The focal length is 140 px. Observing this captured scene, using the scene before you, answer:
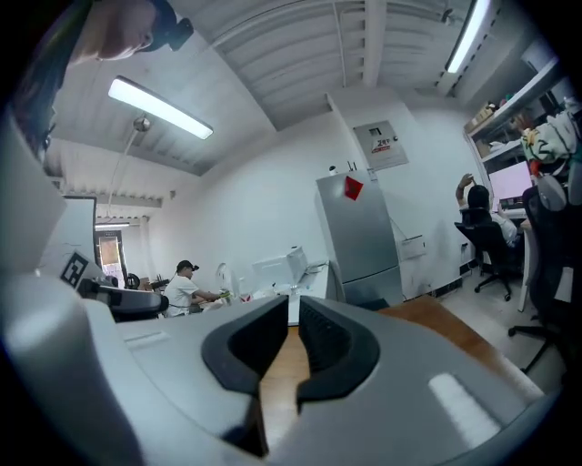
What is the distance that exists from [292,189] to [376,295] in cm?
148.5

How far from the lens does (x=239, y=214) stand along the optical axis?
2004 millimetres

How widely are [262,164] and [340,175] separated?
129.5 centimetres

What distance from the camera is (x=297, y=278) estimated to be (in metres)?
1.01

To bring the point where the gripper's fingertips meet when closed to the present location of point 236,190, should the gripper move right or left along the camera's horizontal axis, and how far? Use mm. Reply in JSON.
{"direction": "left", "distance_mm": 869}

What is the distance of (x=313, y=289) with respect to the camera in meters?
0.86

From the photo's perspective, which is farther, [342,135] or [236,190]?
[236,190]

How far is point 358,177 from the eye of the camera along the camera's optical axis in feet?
3.35

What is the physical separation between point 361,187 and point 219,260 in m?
2.30

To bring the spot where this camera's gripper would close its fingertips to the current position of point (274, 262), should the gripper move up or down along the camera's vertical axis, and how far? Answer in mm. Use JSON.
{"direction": "down", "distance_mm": 178}

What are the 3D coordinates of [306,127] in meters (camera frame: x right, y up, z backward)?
(0.186, 1.447, -1.677)

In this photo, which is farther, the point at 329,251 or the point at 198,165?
the point at 198,165

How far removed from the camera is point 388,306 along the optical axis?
79.8 cm

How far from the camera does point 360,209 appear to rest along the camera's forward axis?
3.324ft

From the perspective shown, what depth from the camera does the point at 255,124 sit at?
1.78 m

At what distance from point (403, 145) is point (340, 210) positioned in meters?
1.24

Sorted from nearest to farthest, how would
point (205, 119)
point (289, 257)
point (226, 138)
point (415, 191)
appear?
1. point (289, 257)
2. point (415, 191)
3. point (205, 119)
4. point (226, 138)

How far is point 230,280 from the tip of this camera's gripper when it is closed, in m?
2.26

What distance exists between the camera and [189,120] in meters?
1.01

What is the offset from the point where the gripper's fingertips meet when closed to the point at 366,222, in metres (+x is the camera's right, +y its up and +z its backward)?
(0.583, 0.114, -0.900)

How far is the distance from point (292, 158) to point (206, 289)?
2.74m

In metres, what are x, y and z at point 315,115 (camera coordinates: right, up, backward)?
(0.324, 1.676, -1.645)

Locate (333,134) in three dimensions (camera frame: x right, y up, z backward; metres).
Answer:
(0.534, 1.268, -1.563)

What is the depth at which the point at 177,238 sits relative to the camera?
8.499 ft

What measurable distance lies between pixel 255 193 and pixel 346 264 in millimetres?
1531

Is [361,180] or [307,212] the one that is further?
[307,212]

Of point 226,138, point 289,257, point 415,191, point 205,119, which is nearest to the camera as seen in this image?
point 289,257
